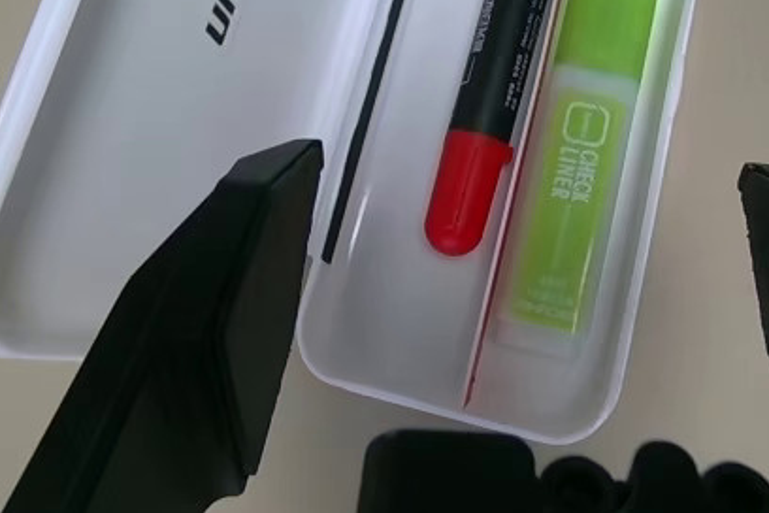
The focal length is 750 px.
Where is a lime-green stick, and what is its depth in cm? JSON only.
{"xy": [575, 168], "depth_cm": 19.6}
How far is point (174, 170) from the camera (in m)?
0.165
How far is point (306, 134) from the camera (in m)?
0.206
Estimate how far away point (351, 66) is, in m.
0.214
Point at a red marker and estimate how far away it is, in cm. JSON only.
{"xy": [492, 83], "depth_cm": 20.2}
